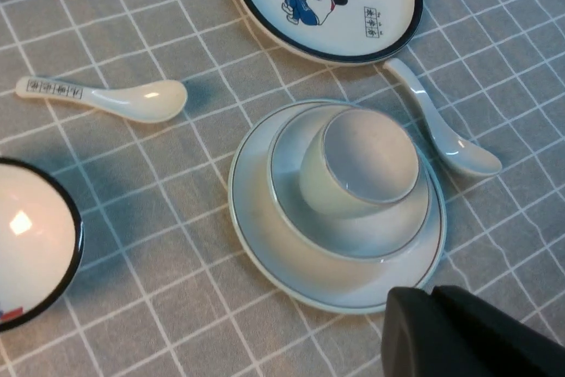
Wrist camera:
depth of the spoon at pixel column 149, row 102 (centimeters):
38.6
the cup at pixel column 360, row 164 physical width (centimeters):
8.4
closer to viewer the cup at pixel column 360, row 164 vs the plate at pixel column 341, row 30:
cup
